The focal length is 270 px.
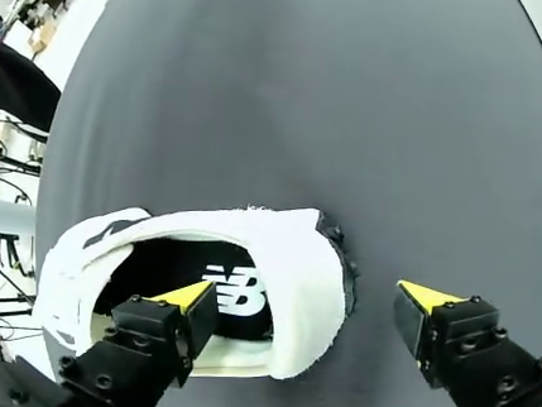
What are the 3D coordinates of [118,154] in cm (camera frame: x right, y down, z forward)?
(-16.1, -4.7, 24.1)

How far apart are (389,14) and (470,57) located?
90 millimetres

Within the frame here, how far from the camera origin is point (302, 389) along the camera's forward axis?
173 millimetres

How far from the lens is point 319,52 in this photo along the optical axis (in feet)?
0.662

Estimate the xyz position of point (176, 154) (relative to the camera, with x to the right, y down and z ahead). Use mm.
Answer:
(-84, -41, 221)

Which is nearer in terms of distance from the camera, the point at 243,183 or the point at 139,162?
the point at 243,183

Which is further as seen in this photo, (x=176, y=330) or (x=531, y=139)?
(x=531, y=139)

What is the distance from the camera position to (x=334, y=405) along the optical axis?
0.542 feet

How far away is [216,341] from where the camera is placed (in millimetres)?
136

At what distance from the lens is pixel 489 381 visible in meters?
0.037

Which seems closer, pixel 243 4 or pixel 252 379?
pixel 252 379

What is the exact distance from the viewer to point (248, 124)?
0.682 feet

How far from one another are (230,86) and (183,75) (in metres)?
0.060

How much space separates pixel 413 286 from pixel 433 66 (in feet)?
0.628

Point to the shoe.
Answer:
[274, 238]

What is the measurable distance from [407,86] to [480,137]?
2.97 inches

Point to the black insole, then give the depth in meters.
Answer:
(236,295), 0.145 meters

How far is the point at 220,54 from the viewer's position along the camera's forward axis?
0.742 feet

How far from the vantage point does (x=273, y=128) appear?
20.2 centimetres
